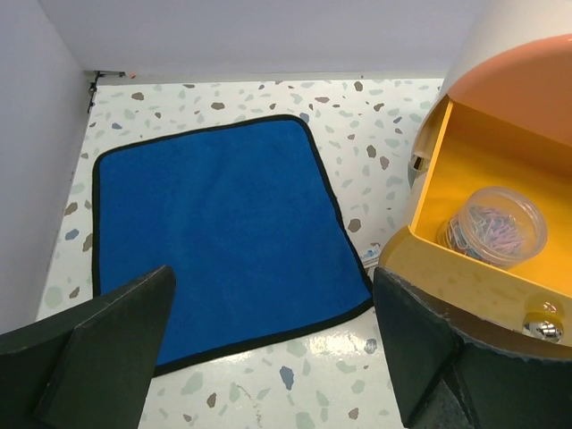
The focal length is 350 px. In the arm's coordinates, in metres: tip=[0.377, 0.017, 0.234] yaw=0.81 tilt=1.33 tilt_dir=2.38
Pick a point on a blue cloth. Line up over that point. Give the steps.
Blue cloth: at (214, 232)
Spot straight below the gripper: (279, 347)
Offset right in the image ≈ -0.075 m
Offset up in the image ≈ 0.123 m
Image right, in the arm's axes = (cos(yaw), sin(yaw)) = (cos(0.81), sin(0.81)) = (0.689, 0.724)
Image up, in the arm's axes = (-sin(yaw), cos(yaw)) = (-0.724, 0.689)
Move = offset right × image right + offset up × image up = -0.075 × (0.689, 0.724) + 0.123 × (-0.724, 0.689) = (-0.141, 0.030) m
Goal = tip + move = (0.377, 0.017) + (-0.141, 0.030) = (0.236, 0.047) m
Length of the move = √((-0.141)² + 0.030²) = 0.144 m
Lined up before moving (within 0.02 m)? 0.144 ≥ 0.02, so no
